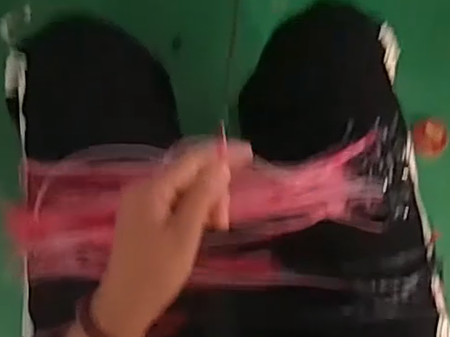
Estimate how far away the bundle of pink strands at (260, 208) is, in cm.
49.3
